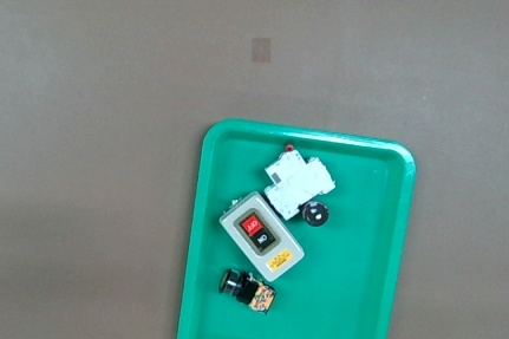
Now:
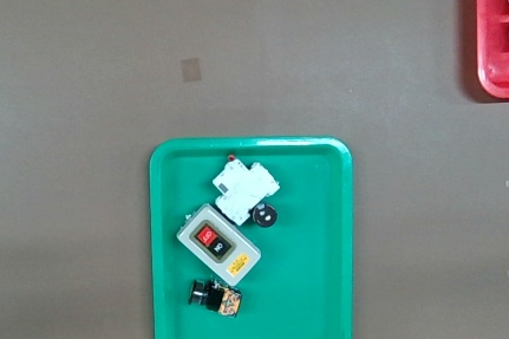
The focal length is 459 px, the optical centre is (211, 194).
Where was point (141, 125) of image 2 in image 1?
[199, 100]
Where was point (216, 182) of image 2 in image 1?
[270, 171]
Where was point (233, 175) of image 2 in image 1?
[288, 166]
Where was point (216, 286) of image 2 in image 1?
[251, 279]
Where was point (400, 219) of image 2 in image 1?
[453, 240]
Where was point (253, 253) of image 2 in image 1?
[296, 251]
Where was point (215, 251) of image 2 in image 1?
[258, 242]
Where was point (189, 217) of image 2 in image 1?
[235, 203]
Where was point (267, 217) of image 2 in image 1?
[318, 216]
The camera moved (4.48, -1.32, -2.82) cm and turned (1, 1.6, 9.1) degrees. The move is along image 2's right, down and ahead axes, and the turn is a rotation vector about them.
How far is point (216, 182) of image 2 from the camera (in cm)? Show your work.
Same point in image 1: (270, 171)
Lens distortion: small
Corrected for the turn = (270, 171) rotated by (-1, -1.6, -9.1) degrees = (253, 171)
Shift in x = 253 - 216 = 37 px
Pixels from centre = 253 - 211 = 42 px
Depth = (focal length * move right - pixels from centre * move ahead) / shift = (459 * 4.48 - 42 * (-2.82)) / 37 = (2056.32 - (-118.44)) / 37 = 2174.76 / 37 = 58.8 cm
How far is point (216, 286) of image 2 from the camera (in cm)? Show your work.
Same point in image 1: (251, 279)
Lens distortion: small
Corrected for the turn = (251, 279) rotated by (-1, -1.6, -9.1) degrees = (252, 281)
Shift in x = 252 - 216 = 36 px
Pixels from centre = 252 - 211 = 41 px
Depth = (focal length * move right - pixels from centre * move ahead) / shift = (459 * 4.48 - 41 * (-2.82)) / 36 = (2056.32 - (-115.62)) / 36 = 2171.94 / 36 = 60.3 cm
